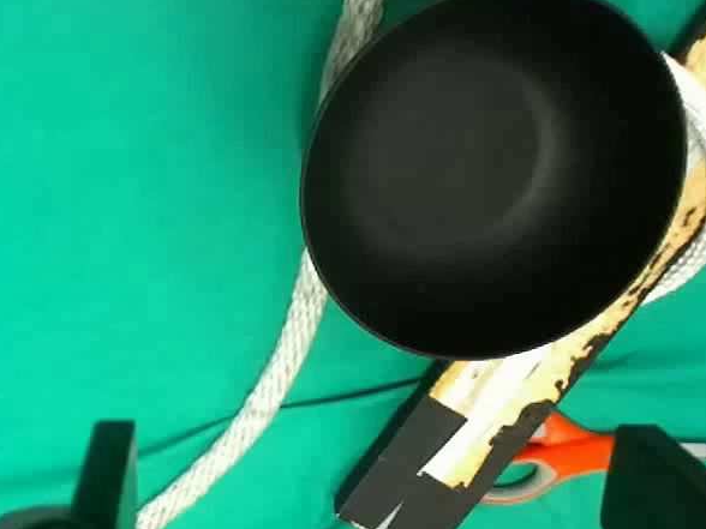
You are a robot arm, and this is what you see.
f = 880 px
Of pixel 362,418 and pixel 175,46, the one with the larger depth is pixel 362,418.
Of the black bowl at pixel 495,169 and pixel 704,372, the one with the larger depth is pixel 704,372.
Of pixel 277,240 and pixel 576,497, the one with the larger depth is pixel 576,497.
Pixel 237,454 is at a depth of 507 millimeters.
From the lens, pixel 298,460 is about 527 millimeters away.
From pixel 237,454 to the black bowl at pixel 495,169 it is 213 millimeters.
The real-world distance between pixel 298,460 and pixel 576,497 is approximately 178 millimeters.
